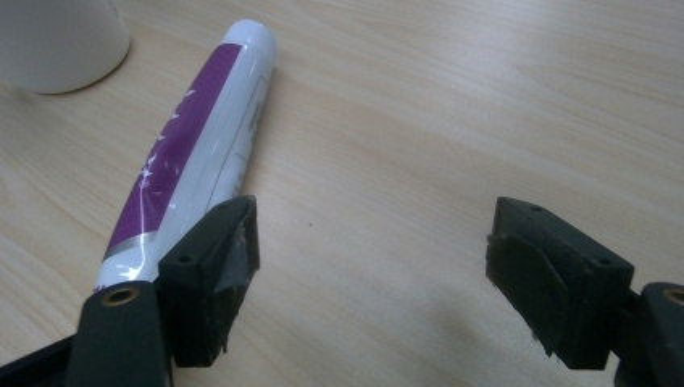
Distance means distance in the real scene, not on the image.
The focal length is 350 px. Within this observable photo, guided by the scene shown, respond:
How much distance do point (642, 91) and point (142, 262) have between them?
0.754 feet

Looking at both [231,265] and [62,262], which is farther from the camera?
[62,262]

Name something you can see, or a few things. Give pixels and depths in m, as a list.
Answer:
- purple toothpaste tube (197, 137): 0.139 m

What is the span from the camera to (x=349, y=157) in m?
0.16

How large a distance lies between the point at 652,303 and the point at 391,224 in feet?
0.30

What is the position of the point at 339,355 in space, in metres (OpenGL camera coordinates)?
(0.000, -0.055, -0.120)

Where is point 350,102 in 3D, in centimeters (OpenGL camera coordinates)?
(0.5, 4.7, -18.0)

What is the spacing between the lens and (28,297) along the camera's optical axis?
0.453 ft

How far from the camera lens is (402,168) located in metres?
0.16

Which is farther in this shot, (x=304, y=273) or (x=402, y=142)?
(x=402, y=142)

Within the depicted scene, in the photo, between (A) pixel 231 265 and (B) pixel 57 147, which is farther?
(B) pixel 57 147

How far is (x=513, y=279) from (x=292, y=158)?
109mm

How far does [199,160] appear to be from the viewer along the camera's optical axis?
0.14 m

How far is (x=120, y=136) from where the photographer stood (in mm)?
179

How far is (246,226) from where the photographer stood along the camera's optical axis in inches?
3.47

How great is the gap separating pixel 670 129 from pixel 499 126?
0.245ft

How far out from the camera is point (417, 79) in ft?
0.61

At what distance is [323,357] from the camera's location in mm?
120
